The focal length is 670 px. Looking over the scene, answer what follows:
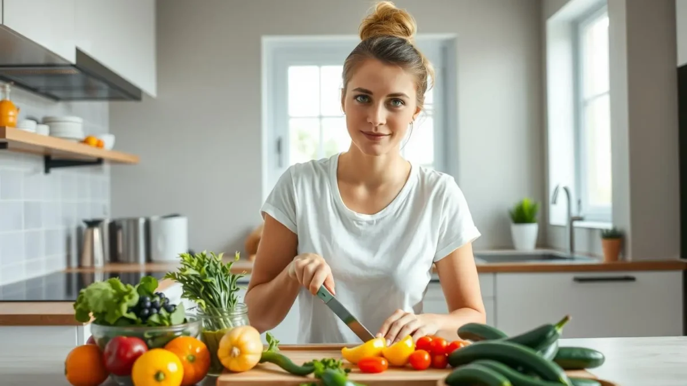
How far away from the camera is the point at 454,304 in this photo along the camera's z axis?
159 centimetres

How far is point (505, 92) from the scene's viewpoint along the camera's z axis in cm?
359

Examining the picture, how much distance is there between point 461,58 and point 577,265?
1337 millimetres

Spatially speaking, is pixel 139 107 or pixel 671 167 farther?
pixel 139 107

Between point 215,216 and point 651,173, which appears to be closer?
point 651,173

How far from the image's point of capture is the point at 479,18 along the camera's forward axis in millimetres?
3586

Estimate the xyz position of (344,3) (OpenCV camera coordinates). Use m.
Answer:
(0.00, -1.01, 3.57)

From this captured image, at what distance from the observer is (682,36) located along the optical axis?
8.46 feet

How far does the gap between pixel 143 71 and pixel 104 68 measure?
1.97 ft

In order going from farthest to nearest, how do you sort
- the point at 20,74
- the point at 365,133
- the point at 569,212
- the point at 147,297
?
the point at 569,212 → the point at 20,74 → the point at 365,133 → the point at 147,297

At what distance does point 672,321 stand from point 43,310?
235cm

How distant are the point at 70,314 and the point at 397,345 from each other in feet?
4.05

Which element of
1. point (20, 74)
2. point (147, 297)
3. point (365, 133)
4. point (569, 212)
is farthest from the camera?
point (569, 212)

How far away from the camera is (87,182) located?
330 cm

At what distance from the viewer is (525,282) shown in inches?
112

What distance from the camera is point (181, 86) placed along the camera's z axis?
11.7 ft

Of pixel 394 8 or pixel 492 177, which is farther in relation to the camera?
pixel 492 177

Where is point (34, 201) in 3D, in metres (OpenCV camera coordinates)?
(-1.25, 0.03, 2.72)

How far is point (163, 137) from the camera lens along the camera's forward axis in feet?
11.7

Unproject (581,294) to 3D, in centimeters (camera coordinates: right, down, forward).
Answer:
(100, 42, 281)

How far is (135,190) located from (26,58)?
4.77 ft

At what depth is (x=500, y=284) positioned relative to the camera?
2.85 meters

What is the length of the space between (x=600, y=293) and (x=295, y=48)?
79.4 inches
